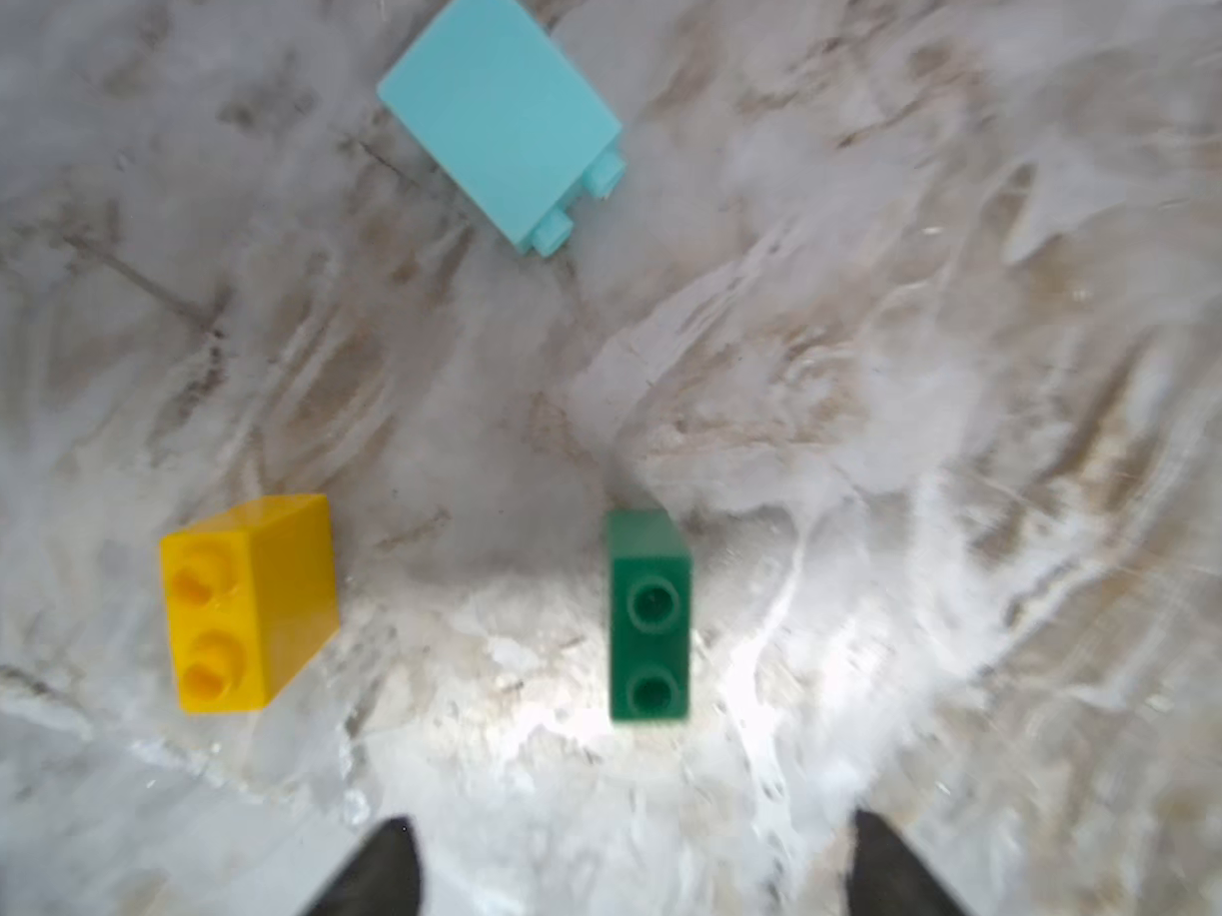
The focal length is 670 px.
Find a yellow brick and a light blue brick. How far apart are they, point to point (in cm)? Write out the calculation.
Yellow brick: pixel (248, 604), depth ≈ 12.5 cm
Light blue brick: pixel (496, 105), depth ≈ 13.9 cm
Gap across the image ≈ 10.3 cm
Depth gap = 13.9 - 12.5 = 1.4 cm
Total distance = √(gap across the image² + depth gap²) = √(10.3² + 1.4²) = 10.4 cm
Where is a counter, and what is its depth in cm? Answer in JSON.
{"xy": [1140, 364], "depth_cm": 17.3}
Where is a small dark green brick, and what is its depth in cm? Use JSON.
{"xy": [651, 619], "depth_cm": 12.5}
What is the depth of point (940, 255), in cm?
16.6
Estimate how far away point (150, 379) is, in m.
0.156
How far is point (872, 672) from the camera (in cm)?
17.9
